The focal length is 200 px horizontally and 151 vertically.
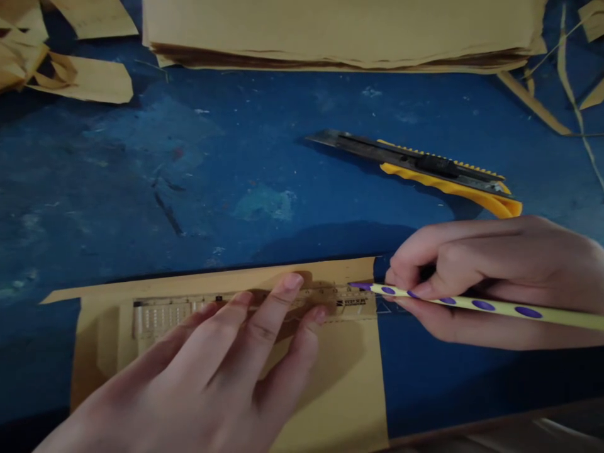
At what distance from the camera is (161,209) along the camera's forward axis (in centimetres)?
13.9

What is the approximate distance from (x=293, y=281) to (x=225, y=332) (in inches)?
2.15

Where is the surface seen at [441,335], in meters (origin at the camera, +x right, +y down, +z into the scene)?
(0.072, 0.074, 0.101)

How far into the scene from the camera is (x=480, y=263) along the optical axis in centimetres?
8.2

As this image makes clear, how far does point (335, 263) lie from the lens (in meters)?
0.145

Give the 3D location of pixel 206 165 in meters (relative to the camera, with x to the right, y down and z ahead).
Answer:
(-0.067, -0.056, 0.143)

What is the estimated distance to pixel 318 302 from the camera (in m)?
0.141

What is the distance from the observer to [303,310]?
14.1 cm

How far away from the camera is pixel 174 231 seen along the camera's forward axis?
13.8 cm

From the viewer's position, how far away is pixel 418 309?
4.34 inches

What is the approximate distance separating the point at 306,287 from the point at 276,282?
0.022 meters

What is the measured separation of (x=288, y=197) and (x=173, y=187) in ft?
0.262

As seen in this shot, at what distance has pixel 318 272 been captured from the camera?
144 mm

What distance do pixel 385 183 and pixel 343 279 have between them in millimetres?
101

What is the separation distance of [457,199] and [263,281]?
0.172m

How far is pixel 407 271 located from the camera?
111 millimetres

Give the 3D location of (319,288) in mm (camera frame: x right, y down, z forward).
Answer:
(12, 59, 143)
